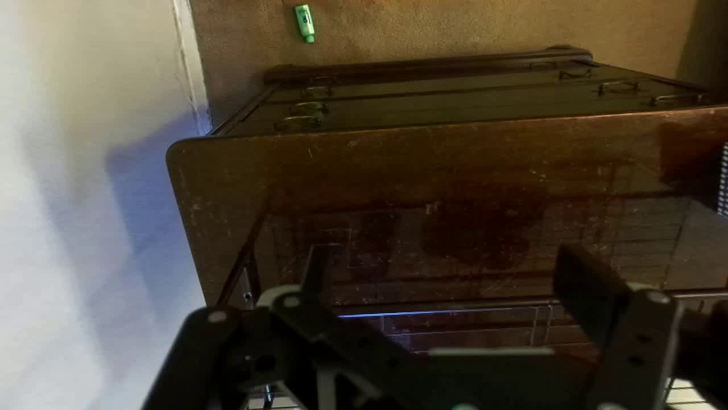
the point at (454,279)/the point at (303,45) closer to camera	the point at (454,279)
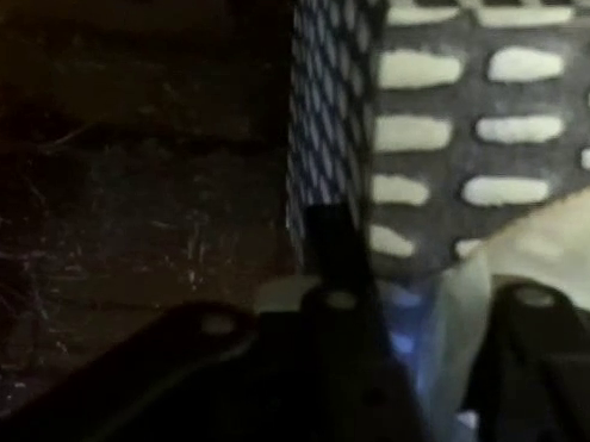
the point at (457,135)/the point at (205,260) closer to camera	the point at (457,135)
